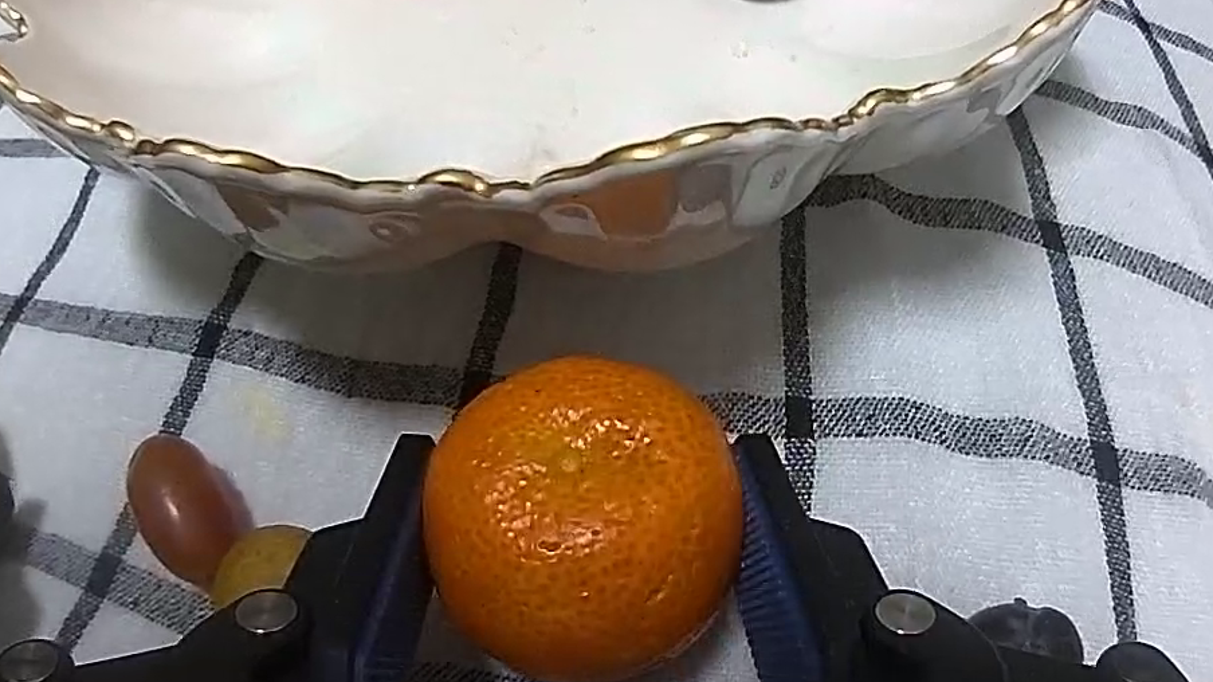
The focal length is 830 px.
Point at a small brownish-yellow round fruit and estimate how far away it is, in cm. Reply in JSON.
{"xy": [260, 560], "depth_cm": 11.2}
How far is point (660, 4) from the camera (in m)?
0.21
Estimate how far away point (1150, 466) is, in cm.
12.1
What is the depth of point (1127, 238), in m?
0.15
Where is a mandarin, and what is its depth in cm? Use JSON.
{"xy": [581, 498], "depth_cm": 9.4}
